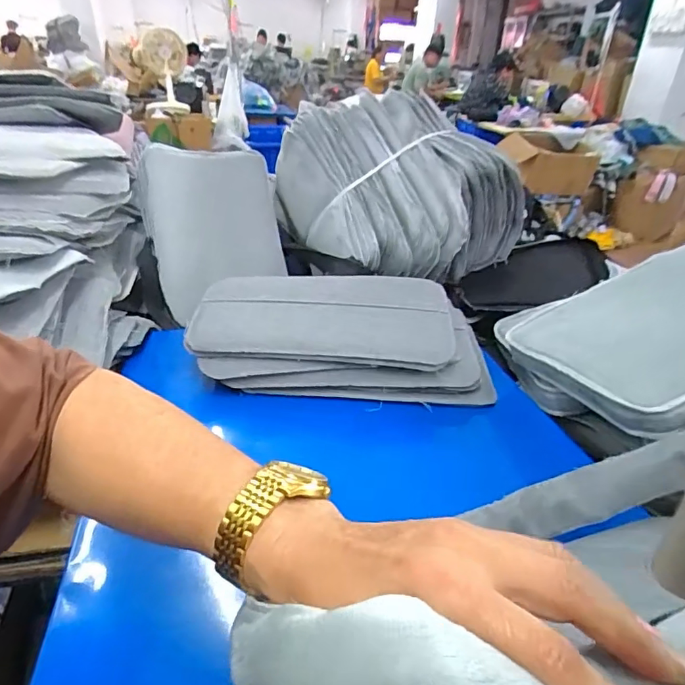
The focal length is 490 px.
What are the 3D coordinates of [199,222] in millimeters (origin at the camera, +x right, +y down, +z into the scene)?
(-308, -258, 1048)

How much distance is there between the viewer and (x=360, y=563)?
206 mm

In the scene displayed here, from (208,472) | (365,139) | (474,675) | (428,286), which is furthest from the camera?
(365,139)

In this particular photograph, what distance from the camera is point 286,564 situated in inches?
8.66

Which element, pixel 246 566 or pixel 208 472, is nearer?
pixel 246 566

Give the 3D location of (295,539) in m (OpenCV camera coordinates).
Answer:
(-0.022, 0.093, 0.230)

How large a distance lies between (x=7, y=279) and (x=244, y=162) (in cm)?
60.3

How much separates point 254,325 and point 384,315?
180 millimetres

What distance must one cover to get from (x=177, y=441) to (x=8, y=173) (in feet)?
2.052

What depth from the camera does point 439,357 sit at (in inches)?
24.30

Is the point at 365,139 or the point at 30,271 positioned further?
the point at 365,139

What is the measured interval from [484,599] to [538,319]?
58.0cm

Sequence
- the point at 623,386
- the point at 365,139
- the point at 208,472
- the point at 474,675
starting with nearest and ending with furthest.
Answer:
1. the point at 474,675
2. the point at 208,472
3. the point at 623,386
4. the point at 365,139

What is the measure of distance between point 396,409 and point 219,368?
24.2 centimetres

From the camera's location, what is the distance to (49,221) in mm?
628

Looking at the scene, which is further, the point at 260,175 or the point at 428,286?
the point at 260,175

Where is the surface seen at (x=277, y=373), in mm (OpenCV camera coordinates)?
(-85, 41, 636)

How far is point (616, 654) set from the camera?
0.596 feet

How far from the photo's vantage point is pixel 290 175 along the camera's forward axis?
0.948 m

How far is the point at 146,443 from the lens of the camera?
0.281 m

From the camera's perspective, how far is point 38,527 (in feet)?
1.825

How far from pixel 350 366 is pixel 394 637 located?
483 millimetres

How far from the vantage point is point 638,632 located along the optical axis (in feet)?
0.587
